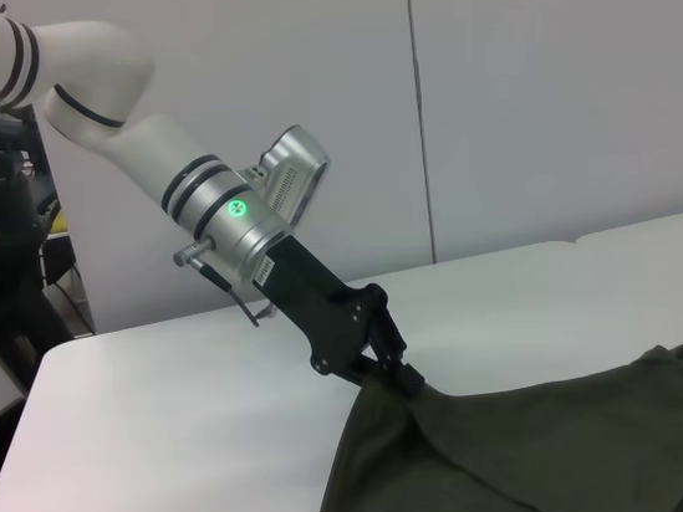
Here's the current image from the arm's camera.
Looking through the camera, pixel (x=132, y=482) is about 21.6 inches away.
As for pixel (x=4, y=306) and pixel (x=229, y=116), the farther away is pixel (x=4, y=306).
When pixel (x=408, y=404) and pixel (x=93, y=282) are compared by distance to the camera, the closer is pixel (x=408, y=404).
Seen from the camera, pixel (x=448, y=270) lies at a depth of 34.3 inches.
